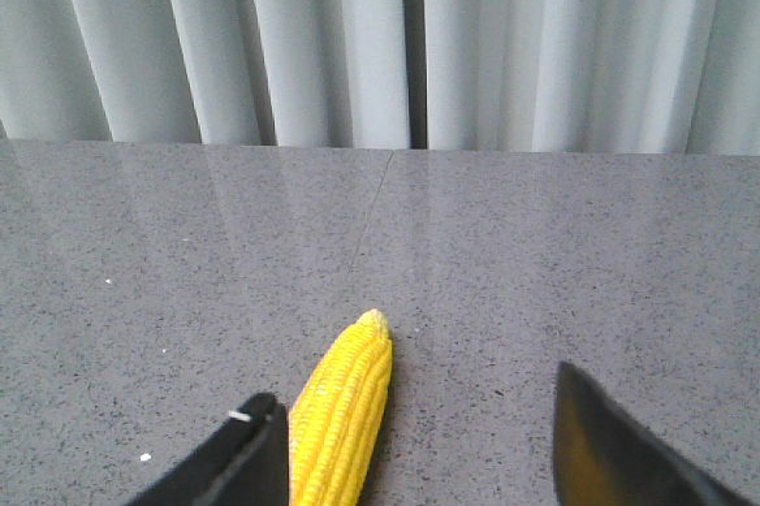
the corn depth from viewpoint	33.4 centimetres
end effector lateral offset to the corn	4.4 centimetres left
